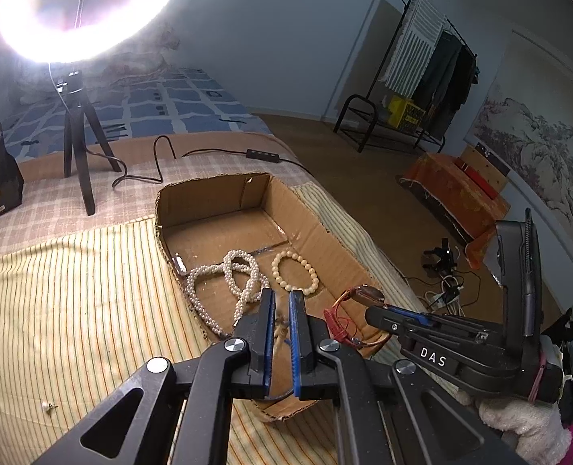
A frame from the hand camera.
What is the depth value of pixel (248, 295)? (Unit: centimeters) No need to be exact. Number only.

25

Estimate the distance between the camera and pixel (251, 100). (Unit: centimeters) No need to be exact. Number only.

160

Tell me the distance from the viewpoint to pixel (111, 272). (Unit: centimeters) No need to be exact. Number only.

22

Compared with pixel (406, 158), is pixel (320, 148) closer to the camera? Write 1 for yes and 0 for no.

1

What's the camera's distance to pixel (443, 309)? (Unit: centimeters) No need to be exact. Number only.

80

Distance between pixel (111, 272) and pixel (248, 295) please
(Unit: centimeters) No need to be exact. Number only.

16

camera to pixel (403, 164) distance pls
(Unit: centimeters) No need to be exact. Number only.

191

Say how far pixel (443, 309) is from pixel (406, 158). (Unit: centimeters) No need to be exact. Number only.

170

